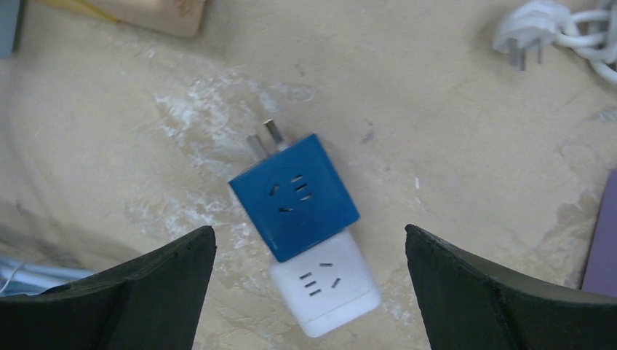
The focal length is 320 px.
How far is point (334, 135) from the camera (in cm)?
24.0
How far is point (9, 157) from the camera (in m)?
0.233
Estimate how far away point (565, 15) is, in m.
0.209
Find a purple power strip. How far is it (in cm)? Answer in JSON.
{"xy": [600, 271], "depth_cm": 24.7}
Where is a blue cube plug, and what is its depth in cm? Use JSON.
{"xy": [289, 191], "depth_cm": 18.5}
